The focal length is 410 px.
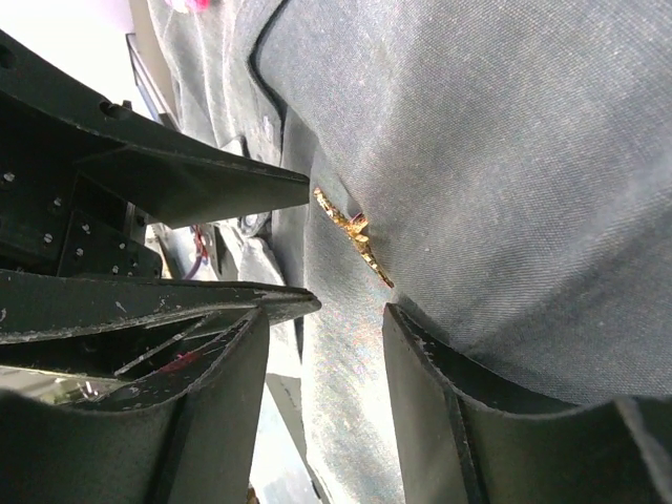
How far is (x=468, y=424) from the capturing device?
6.0 centimetres

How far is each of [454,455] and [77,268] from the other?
143mm

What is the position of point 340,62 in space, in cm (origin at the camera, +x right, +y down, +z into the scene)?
(0.2, -6.1, 13.0)

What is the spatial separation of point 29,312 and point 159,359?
0.051 m

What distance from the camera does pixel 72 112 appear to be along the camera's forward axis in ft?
0.439

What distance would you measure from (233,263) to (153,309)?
0.241m

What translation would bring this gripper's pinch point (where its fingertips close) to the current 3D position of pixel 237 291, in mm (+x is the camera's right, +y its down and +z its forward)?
(-29, -8, -11)

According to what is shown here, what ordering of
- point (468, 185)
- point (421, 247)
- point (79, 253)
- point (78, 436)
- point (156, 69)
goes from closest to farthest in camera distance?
point (78, 436)
point (468, 185)
point (421, 247)
point (79, 253)
point (156, 69)

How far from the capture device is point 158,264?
187mm

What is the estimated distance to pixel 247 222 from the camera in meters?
0.232

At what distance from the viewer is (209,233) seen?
398 millimetres

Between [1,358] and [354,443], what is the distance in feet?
0.465

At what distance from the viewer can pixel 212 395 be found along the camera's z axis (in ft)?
0.255

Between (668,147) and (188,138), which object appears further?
(188,138)

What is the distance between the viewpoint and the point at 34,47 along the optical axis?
534 millimetres

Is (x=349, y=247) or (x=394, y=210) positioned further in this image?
(x=349, y=247)

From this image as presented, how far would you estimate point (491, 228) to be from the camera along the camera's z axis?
9.5 cm

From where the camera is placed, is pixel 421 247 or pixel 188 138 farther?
pixel 188 138

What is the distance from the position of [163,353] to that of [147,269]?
47mm

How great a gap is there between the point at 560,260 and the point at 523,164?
21 mm

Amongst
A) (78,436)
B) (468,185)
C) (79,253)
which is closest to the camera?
(78,436)

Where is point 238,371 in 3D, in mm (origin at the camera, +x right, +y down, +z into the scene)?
(-23, 28, 99)

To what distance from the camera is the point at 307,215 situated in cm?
18.3

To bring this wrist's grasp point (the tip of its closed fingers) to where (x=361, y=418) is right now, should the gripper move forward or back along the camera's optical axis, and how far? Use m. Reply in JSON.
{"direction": "forward", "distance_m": 0.037}

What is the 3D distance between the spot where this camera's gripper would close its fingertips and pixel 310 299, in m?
0.007

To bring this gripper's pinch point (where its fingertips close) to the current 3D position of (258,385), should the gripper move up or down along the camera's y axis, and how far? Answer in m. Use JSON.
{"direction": "down", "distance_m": 0.020}

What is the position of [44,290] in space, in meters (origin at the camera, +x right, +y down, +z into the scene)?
(-0.081, 0.010, 0.113)
